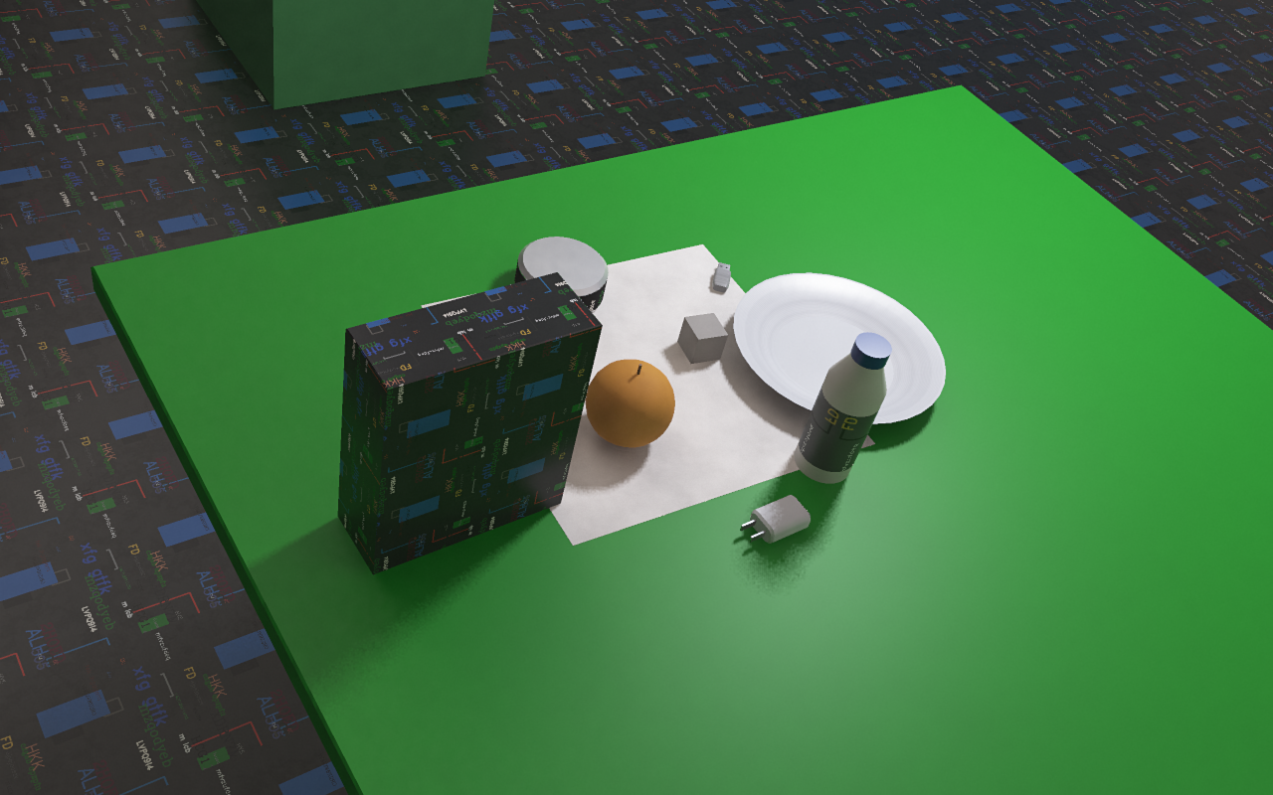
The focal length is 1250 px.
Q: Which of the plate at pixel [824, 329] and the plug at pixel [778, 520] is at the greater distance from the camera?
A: The plate.
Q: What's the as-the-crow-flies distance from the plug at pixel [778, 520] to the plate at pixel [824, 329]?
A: Approximately 0.27 m.
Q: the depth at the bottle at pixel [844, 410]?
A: Approximately 1.01 m.
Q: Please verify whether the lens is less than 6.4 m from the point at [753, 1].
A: Yes.
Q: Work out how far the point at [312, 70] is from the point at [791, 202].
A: Approximately 1.71 m.
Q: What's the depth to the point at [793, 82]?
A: Approximately 3.30 m.
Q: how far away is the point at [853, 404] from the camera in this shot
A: Approximately 1.00 m.
